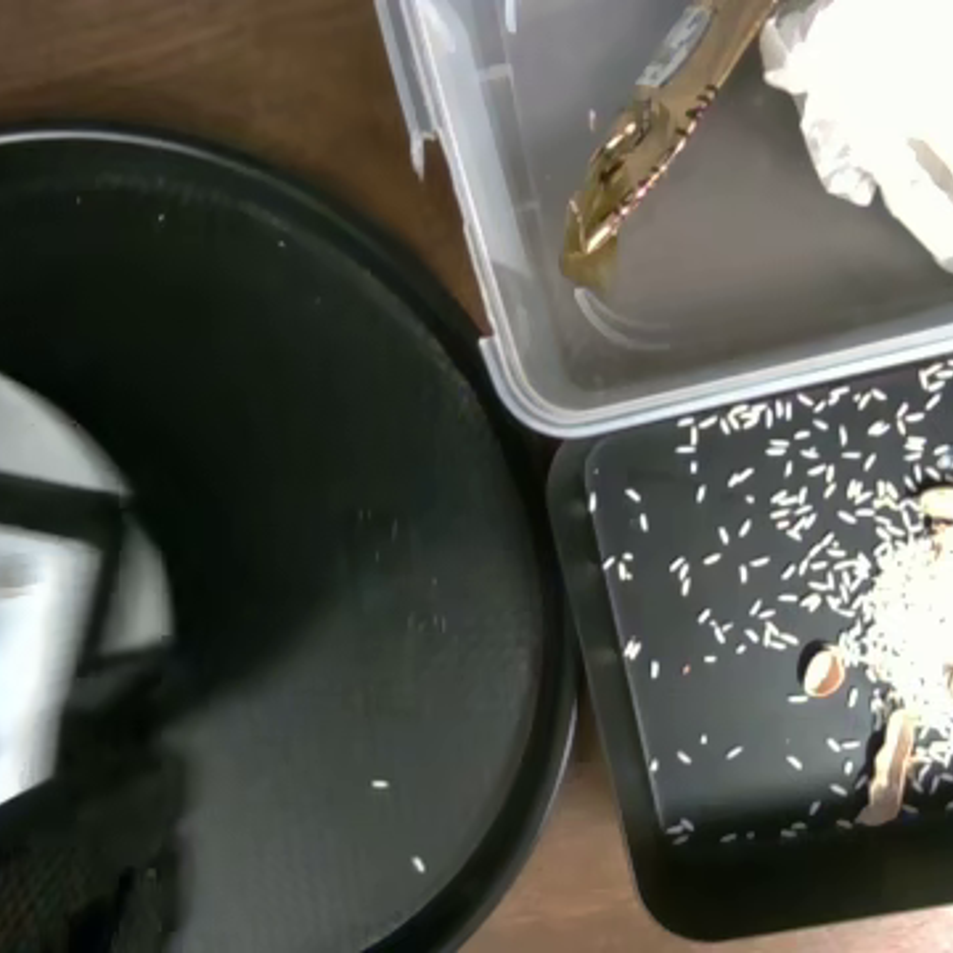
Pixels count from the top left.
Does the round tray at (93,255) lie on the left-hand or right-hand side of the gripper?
left
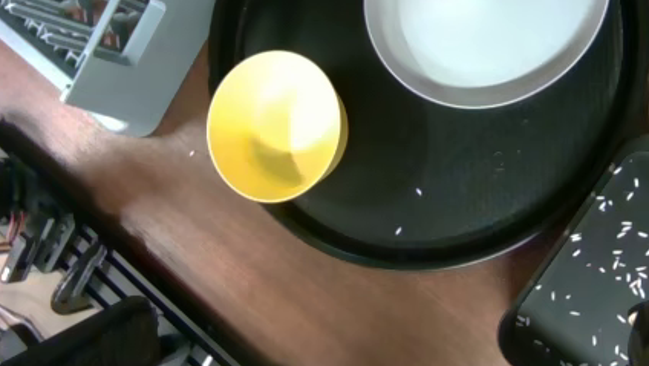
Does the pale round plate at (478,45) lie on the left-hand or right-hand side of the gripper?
right
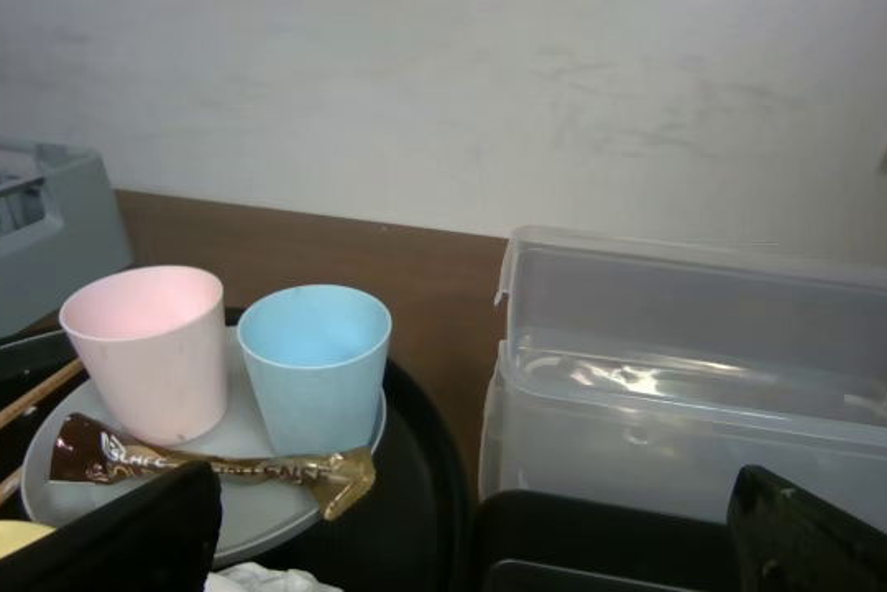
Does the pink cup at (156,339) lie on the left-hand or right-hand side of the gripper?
left
